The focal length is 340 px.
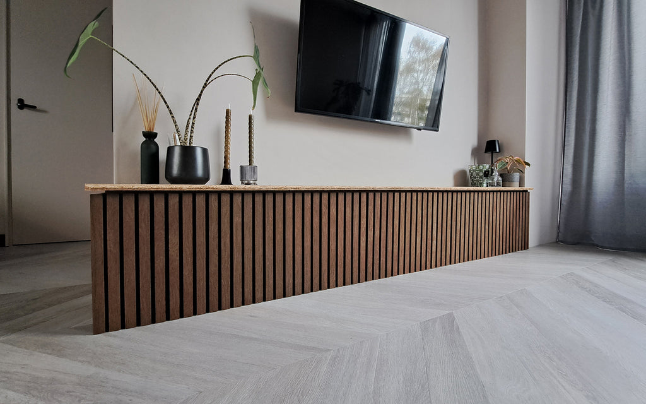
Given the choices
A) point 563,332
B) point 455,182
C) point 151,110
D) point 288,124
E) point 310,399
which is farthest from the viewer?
point 455,182

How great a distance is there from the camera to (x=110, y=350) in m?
0.89

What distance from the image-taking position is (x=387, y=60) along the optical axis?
80.1 inches

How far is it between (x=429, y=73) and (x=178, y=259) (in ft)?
6.41

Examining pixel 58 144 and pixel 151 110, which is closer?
pixel 151 110

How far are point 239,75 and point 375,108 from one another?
82cm

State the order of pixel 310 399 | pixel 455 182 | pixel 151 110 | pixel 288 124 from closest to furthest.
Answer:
pixel 310 399 → pixel 151 110 → pixel 288 124 → pixel 455 182

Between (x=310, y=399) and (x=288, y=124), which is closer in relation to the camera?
(x=310, y=399)

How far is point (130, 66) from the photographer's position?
4.61 ft

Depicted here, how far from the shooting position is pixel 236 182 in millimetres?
1678

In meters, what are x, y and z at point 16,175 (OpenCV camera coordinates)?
(-2.34, -0.20, 2.57)

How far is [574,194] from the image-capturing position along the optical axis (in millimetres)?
2707

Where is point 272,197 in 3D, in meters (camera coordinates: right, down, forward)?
(-0.20, -0.02, 1.36)

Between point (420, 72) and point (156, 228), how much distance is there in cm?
187

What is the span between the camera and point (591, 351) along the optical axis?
870 mm

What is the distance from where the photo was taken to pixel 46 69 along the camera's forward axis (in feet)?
8.80

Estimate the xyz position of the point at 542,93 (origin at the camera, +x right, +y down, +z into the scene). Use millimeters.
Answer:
(1757, -870, 2693)

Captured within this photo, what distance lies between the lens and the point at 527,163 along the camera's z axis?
8.16ft

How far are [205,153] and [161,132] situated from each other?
0.92 feet

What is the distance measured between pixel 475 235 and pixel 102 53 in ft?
11.0

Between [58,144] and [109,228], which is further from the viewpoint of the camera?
[58,144]

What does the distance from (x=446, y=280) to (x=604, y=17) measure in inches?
99.0

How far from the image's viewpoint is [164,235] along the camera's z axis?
3.71ft
